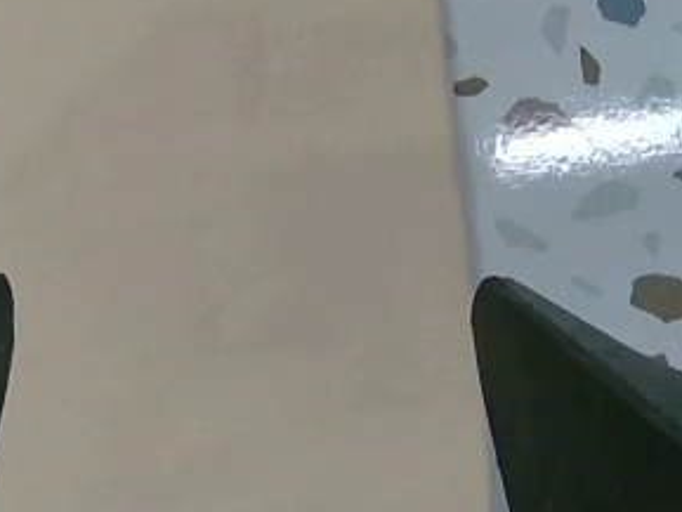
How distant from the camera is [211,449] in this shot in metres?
0.343

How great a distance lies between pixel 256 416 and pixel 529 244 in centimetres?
11.4

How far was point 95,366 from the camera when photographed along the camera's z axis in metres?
0.335

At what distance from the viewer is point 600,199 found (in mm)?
304

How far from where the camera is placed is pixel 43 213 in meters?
0.316

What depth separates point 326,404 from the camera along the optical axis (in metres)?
0.334

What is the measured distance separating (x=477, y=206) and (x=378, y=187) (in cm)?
3.3

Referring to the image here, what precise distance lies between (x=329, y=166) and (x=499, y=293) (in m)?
0.171

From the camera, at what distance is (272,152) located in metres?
0.303

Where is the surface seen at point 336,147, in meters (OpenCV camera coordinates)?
(-0.002, -0.035, 0.302)

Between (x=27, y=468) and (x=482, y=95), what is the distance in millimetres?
219

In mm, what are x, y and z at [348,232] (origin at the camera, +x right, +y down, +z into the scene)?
(2, -8, 312)

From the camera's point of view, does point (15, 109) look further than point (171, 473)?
No

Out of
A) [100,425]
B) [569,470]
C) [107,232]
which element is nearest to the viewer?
[569,470]

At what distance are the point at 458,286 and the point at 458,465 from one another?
0.221ft

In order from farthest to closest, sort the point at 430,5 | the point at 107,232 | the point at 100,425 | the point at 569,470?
the point at 100,425
the point at 107,232
the point at 430,5
the point at 569,470

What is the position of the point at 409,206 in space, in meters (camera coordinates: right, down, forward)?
(0.022, -0.017, 0.307)

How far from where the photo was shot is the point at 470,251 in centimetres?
31.2

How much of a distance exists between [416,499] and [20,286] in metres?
0.161

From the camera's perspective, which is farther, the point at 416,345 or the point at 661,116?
the point at 416,345

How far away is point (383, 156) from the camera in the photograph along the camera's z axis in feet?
0.991

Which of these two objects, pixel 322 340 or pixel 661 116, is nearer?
pixel 661 116

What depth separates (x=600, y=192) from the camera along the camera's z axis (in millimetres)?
303
